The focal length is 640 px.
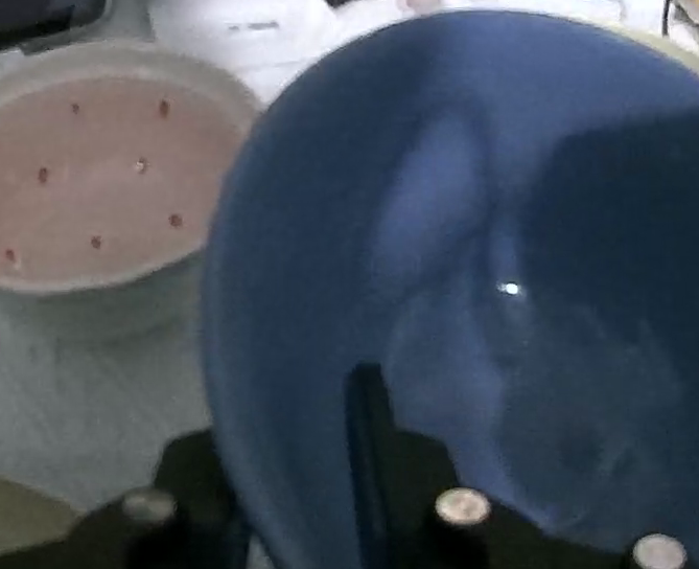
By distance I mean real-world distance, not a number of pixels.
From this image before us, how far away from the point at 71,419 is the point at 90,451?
1.3cm

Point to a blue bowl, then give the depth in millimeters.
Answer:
(513,231), 189 millimeters

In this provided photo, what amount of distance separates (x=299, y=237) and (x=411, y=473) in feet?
0.217

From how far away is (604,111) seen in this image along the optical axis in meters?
0.171

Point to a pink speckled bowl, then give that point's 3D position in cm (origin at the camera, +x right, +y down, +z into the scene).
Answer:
(86,177), at (-10.3, -4.1, 23.4)

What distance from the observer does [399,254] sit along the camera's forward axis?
0.176 meters

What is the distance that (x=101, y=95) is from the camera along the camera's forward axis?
22.5 cm

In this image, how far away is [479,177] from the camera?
0.591 ft

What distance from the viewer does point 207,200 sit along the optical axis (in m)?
0.230

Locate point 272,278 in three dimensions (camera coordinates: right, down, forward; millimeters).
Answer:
(-16, -1, 129)

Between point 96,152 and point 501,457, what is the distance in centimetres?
18.4

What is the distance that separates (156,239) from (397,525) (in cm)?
17.2

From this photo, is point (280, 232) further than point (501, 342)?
No

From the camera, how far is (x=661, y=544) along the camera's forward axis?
0.239ft

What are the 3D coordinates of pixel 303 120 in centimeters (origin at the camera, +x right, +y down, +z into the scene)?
(-1.0, -3.6, 13.7)

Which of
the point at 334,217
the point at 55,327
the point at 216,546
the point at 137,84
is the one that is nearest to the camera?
the point at 216,546

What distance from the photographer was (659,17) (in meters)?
0.381

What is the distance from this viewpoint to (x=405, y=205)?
172 millimetres

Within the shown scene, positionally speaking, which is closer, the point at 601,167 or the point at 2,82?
the point at 601,167
